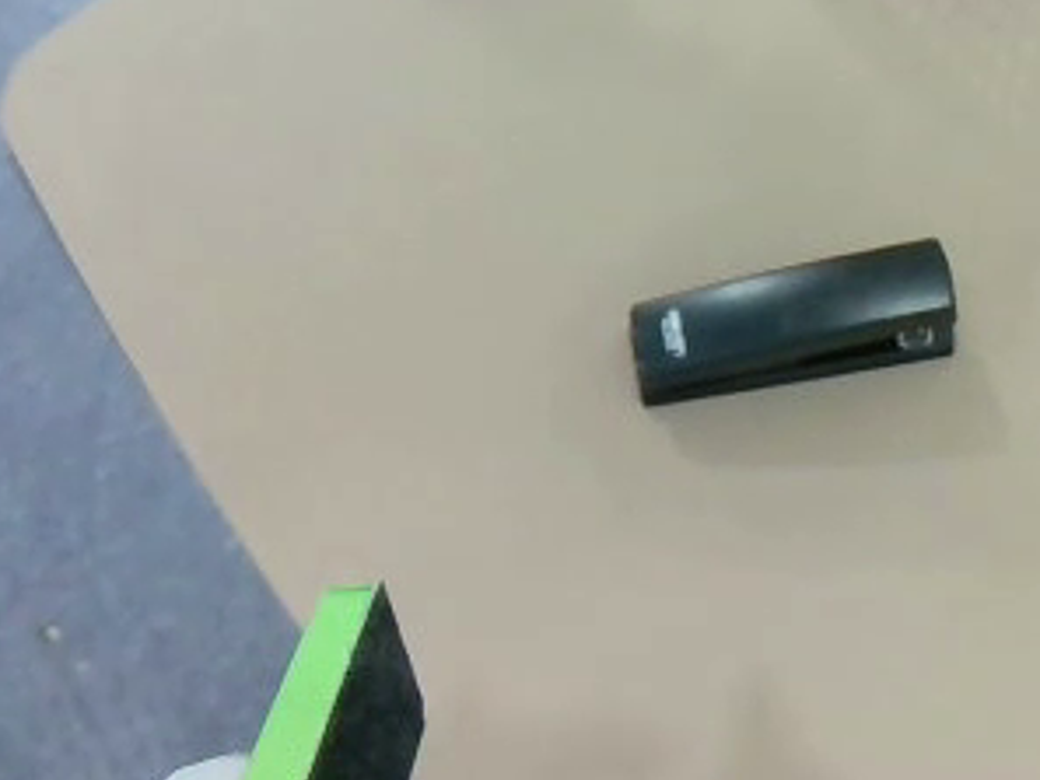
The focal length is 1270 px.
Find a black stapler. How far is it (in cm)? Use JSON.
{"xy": [796, 320], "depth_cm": 43.4}
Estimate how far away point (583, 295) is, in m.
0.487
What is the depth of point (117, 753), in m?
1.256
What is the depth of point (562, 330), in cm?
48.1
